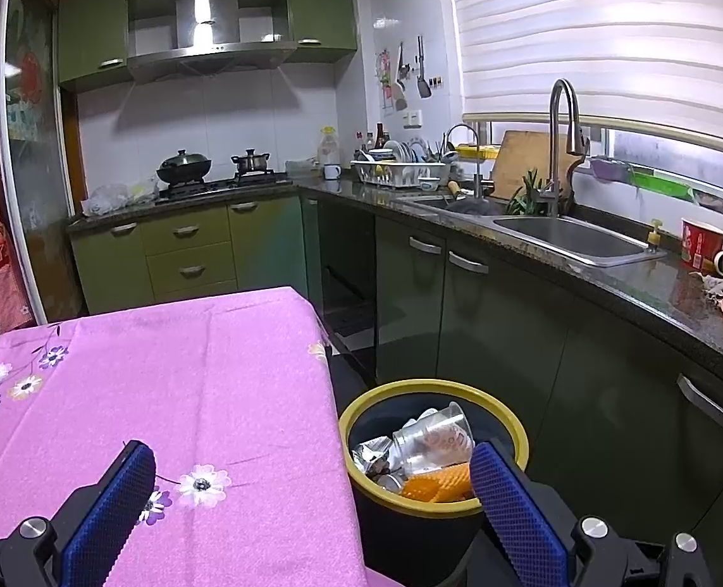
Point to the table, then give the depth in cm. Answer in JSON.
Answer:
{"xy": [198, 396], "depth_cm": 42.2}

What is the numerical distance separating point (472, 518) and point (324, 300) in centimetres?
167.3

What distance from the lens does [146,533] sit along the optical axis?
0.236 meters

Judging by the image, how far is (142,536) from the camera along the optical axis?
233mm

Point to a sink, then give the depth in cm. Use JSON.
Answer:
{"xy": [571, 238], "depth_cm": 84.9}

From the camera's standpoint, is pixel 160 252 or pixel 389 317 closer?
pixel 389 317

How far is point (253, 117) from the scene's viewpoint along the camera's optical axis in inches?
89.37

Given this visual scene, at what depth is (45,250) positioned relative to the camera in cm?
130.3

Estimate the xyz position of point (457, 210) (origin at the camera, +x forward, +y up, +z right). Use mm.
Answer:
(1140, 251, 290)

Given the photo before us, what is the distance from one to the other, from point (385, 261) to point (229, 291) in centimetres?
110.2

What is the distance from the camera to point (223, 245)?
1952mm

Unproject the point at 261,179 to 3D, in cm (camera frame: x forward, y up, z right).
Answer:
(211.0, 65.5, -54.8)

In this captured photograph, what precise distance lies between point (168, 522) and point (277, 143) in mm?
2469

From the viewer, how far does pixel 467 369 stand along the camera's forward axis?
95.1 centimetres

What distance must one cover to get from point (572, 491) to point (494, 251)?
51.9 centimetres

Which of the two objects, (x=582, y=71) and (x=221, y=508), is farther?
(x=582, y=71)

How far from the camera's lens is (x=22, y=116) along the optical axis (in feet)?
3.496

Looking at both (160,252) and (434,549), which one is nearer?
(434,549)

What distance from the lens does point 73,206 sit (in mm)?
1734

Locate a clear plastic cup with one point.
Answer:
[435,438]
